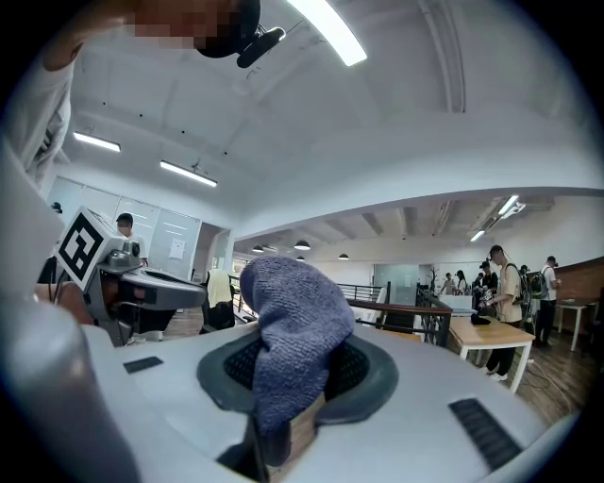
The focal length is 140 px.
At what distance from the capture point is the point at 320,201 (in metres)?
2.144

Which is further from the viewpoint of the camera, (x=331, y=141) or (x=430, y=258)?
(x=430, y=258)

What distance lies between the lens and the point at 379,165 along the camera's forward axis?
63.43 inches

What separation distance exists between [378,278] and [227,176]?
7.014 m

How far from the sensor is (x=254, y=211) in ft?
11.748

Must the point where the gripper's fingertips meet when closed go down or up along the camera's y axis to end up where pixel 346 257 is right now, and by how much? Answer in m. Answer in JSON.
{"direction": "down", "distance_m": 0.410}

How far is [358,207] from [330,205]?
427 mm

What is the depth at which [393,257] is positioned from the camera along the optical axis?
5566 millimetres

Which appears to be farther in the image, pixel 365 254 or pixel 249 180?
pixel 365 254

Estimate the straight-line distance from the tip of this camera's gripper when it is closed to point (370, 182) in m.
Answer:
2.008

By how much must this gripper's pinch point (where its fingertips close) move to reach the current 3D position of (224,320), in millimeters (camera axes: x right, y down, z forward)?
(-907, 814, 1349)

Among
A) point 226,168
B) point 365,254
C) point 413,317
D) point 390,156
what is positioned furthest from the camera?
point 365,254

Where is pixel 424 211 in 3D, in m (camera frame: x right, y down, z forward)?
(3.986, -1.150, 3.696)

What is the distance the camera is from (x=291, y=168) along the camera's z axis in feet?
9.478

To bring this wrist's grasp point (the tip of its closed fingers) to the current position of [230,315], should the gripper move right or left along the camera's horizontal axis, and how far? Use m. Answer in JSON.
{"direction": "left", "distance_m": 0.860}

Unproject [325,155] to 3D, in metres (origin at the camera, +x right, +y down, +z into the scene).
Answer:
(0.433, -1.675, 2.301)

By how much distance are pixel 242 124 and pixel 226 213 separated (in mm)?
2353

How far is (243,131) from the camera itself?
7.133 feet

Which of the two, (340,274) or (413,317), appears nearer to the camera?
(413,317)

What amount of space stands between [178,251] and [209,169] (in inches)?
86.39

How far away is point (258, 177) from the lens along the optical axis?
3.392 metres

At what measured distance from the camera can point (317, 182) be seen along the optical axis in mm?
2282

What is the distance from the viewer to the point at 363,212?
1782mm

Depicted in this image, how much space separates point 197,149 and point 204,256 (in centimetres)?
356.7

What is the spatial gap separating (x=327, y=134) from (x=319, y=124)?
23.8 centimetres

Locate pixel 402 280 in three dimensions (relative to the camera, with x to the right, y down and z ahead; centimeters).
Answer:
(443.1, 146.9, 537.6)

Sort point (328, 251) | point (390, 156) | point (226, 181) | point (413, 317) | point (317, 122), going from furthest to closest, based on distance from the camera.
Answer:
1. point (328, 251)
2. point (413, 317)
3. point (226, 181)
4. point (317, 122)
5. point (390, 156)
